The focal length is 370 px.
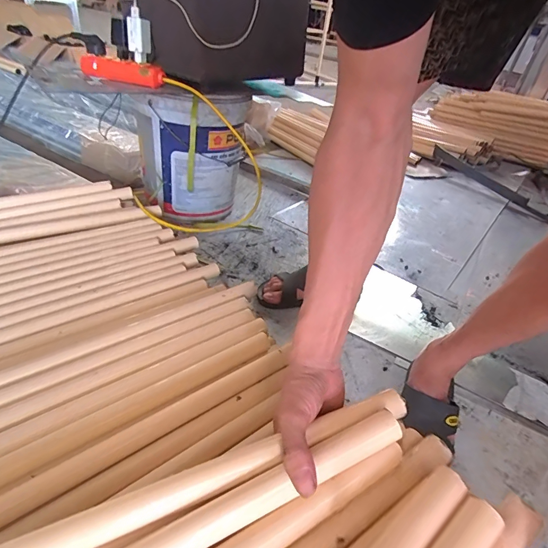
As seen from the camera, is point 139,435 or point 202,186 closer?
point 139,435

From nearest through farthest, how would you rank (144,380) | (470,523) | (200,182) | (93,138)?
1. (470,523)
2. (144,380)
3. (200,182)
4. (93,138)

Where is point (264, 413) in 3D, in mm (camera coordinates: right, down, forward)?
(-12, 179, 478)

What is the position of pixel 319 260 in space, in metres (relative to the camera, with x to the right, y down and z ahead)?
(0.044, -0.013, 0.358)

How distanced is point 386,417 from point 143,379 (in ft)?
0.993

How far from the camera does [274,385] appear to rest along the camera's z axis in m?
0.504

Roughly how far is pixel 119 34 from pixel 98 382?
2.111 feet

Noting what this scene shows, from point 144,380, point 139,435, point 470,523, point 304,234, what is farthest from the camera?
point 304,234

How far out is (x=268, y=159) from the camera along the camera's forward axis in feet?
5.373

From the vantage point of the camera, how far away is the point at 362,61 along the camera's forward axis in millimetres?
291

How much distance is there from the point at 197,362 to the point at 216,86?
0.576 metres

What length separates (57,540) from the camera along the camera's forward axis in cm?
28.2

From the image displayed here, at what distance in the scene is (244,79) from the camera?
0.819m

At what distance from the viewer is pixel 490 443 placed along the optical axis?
1.936 feet

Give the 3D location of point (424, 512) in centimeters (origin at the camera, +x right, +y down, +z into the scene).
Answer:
(11.4, 18.0, 28.0)

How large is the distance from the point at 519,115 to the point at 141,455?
220.1 centimetres

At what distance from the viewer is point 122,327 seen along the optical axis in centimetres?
54.7

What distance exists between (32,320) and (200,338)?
0.254 meters

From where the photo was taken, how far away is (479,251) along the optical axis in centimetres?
108.1

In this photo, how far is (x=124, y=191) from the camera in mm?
882

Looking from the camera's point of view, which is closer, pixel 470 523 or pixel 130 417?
pixel 470 523

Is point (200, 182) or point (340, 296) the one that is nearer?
point (340, 296)

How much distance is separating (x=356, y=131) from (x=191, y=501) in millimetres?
345
